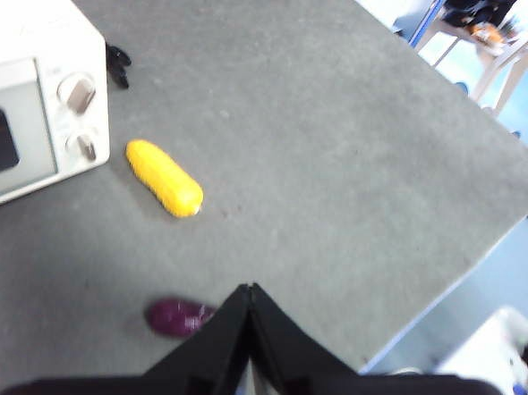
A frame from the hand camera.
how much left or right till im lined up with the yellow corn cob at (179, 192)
left 8.5 centimetres
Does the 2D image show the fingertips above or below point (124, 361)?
above
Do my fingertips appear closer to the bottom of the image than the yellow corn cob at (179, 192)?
yes
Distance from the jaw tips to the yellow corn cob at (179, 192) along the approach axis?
36.7 centimetres
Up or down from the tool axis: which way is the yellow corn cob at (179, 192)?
down
